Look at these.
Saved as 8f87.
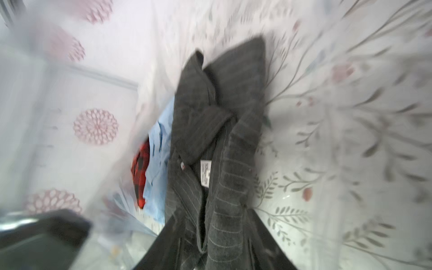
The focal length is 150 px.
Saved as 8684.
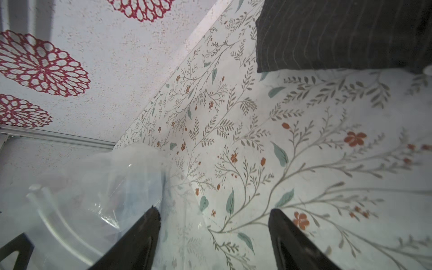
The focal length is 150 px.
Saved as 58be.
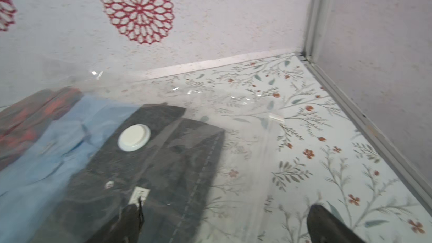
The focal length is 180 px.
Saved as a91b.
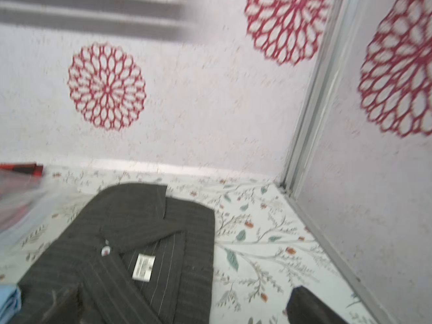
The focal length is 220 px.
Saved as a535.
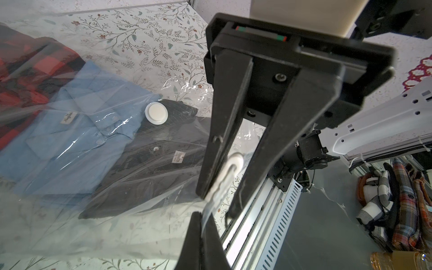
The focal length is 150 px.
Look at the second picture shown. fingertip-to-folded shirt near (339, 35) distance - 0.184 m
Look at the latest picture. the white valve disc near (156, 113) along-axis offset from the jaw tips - 0.295 m
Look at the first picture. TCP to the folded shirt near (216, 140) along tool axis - 0.125 m
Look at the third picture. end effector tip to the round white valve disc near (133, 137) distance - 0.279 m
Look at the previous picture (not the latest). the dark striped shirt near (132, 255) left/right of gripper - left
